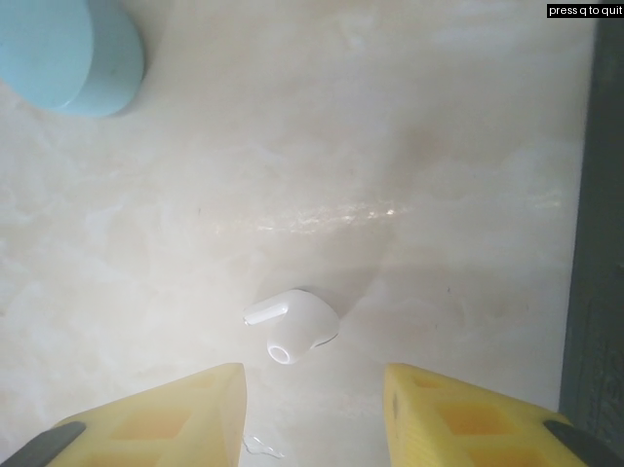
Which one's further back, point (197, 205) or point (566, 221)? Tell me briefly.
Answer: Point (197, 205) is the more distant one.
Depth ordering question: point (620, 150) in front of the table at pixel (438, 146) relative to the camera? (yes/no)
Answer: yes
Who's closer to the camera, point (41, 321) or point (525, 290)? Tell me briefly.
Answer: I'd say point (525, 290).
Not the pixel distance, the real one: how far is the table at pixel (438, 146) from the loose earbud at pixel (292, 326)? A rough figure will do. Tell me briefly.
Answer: approx 6 cm
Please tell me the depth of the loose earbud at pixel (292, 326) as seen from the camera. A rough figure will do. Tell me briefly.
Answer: The depth is 11 cm.
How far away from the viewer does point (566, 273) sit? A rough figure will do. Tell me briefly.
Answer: It's 10 cm away.
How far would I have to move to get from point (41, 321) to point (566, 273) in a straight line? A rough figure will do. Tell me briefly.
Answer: roughly 20 cm
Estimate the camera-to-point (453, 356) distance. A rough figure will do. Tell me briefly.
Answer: About 11 cm from the camera.
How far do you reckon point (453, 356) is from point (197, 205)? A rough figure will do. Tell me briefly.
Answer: The distance is about 9 cm.
